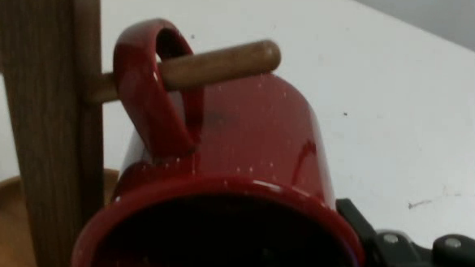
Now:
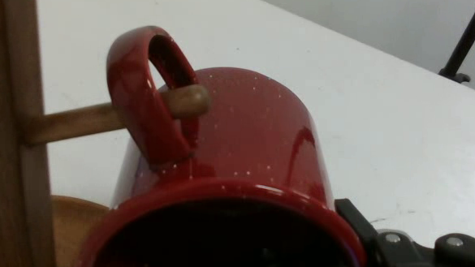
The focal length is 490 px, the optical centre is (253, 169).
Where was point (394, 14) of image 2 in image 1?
out of view
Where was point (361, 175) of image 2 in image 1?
[404, 156]
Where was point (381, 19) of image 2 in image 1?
[414, 1]
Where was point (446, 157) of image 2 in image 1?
out of view
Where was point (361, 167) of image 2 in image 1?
[403, 148]
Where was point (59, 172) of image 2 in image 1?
hidden
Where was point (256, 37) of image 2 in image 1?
[291, 16]
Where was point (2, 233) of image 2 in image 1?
[57, 199]
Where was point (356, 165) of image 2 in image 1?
[398, 146]
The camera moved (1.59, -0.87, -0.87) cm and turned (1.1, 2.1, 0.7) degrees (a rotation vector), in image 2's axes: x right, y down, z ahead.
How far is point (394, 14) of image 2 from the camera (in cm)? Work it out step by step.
Same point in image 1: out of view, so can't triangulate
Depth ~ 84.5 cm
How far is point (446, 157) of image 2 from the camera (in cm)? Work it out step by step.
Same point in image 1: out of view, so can't triangulate
Depth ~ 44.5 cm
